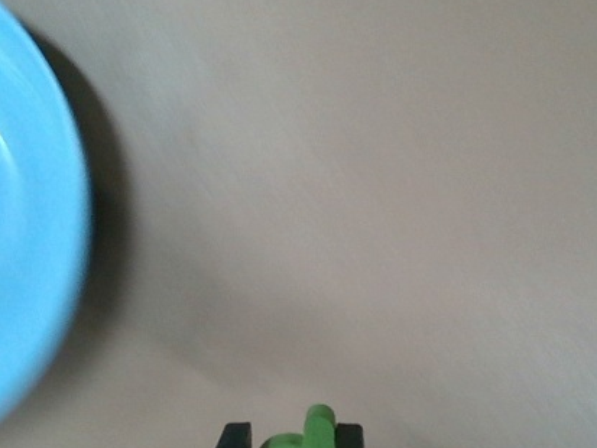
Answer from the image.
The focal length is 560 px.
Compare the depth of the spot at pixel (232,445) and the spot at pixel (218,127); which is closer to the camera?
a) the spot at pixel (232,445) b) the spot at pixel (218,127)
a

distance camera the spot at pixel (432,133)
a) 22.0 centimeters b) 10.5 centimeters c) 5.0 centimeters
a

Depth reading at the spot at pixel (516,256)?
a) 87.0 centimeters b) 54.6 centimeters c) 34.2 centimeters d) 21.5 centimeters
d

